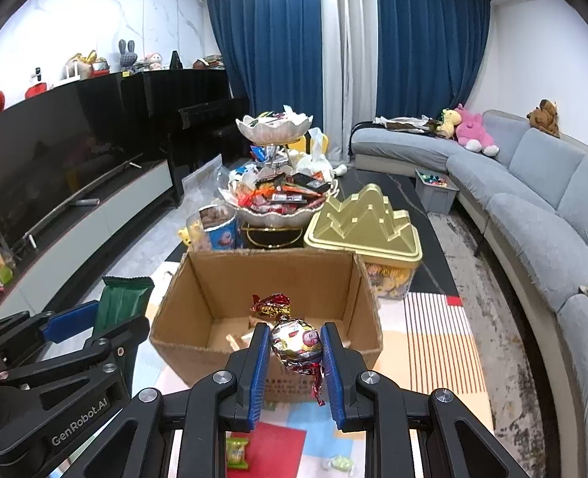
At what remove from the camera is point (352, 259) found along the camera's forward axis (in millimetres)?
321

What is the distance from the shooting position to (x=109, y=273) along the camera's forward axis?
1.16 metres

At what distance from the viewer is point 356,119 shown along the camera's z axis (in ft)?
7.68

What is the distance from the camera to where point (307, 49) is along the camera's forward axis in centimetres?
198.1

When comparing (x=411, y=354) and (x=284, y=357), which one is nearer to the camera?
(x=284, y=357)

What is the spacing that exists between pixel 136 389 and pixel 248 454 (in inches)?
8.17

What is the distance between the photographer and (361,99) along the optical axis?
222.9cm

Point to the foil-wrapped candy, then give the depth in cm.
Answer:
(298, 342), 10.8 cm

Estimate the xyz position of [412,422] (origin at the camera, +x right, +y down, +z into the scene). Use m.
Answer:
(0.039, 0.058, 0.059)

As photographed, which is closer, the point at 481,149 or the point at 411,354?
the point at 411,354

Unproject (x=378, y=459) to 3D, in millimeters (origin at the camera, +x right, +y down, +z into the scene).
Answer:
(21, 53, 41)

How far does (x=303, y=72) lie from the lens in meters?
2.12

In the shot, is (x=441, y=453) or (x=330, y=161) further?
(x=330, y=161)

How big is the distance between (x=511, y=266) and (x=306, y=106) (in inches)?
89.00

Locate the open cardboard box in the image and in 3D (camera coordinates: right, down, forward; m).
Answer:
[269,271], at (-0.034, 0.043, 0.336)

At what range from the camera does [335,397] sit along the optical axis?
2.83 inches

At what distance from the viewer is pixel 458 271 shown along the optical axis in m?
1.06

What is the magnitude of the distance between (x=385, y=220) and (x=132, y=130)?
6.264 feet

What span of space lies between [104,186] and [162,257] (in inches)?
26.37
